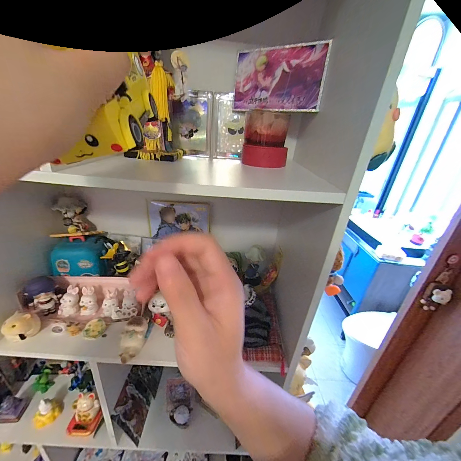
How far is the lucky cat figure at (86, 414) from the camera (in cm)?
50.9
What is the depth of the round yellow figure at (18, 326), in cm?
36.6
